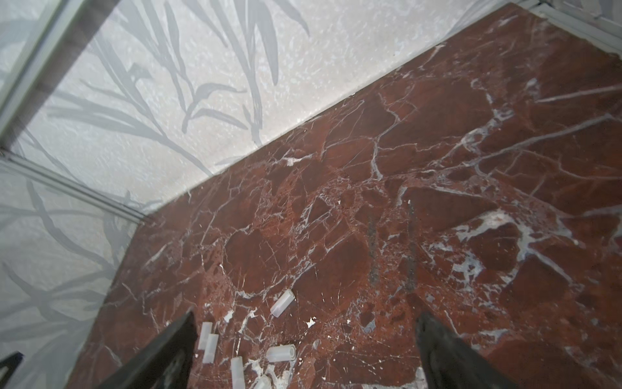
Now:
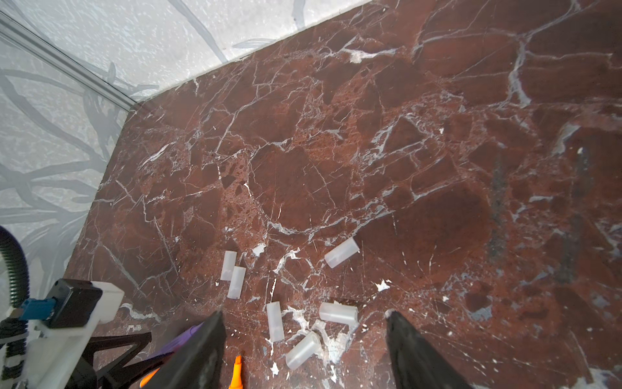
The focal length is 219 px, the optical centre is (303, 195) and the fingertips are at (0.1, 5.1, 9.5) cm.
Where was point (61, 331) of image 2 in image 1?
out of view
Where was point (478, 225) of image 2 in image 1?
[363, 261]
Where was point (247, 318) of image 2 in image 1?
[218, 380]
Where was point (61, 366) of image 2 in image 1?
out of view
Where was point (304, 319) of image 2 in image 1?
[260, 366]
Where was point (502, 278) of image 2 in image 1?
[379, 296]
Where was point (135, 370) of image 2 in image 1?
out of view
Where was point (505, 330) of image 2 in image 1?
[383, 335]
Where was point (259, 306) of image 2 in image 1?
[227, 365]
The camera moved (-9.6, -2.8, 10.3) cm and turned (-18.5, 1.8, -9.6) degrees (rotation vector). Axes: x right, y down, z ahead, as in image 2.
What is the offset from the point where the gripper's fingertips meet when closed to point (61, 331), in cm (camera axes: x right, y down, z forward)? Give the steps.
Same point in image 1: out of view, so can't triangulate
Depth: about 18.1 cm
Right of the camera: about -20.1 cm
Down from the camera: about 10.5 cm
Offset = (right, down, depth) - fingertips = (-20.1, 10.5, 18.1) - (0.1, 5.1, 9.5) = (-20.2, 5.4, 8.6) cm
If I closed now, would that point be between the fingertips? no
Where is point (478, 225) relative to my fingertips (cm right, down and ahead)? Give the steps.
Same point in image 1: (363, 261)
Lens distortion: small
With the camera's turn undone = (363, 261) rotated by (18.5, -1.8, 9.6) degrees = (348, 196)
Shift in x = 348 - 478 = -130 px
Pixels from centre = 348 - 303 = 45 px
Depth = (focal length * move right - pixels from centre * move ahead) / shift = (219 * (-9.6) - 45 * 10.3) / (-130) = (-2102.4 - 463.5) / (-130) = -2565.9 / (-130) = 19.7 cm
Right of the camera: about 15.8 cm
Down from the camera: about 2.4 cm
Offset = (right, down, depth) - fingertips = (15.8, 2.4, 19.7) - (0.1, 5.1, 9.5) = (15.7, -2.7, 10.2) cm
If I closed now, would that point be between the fingertips? no
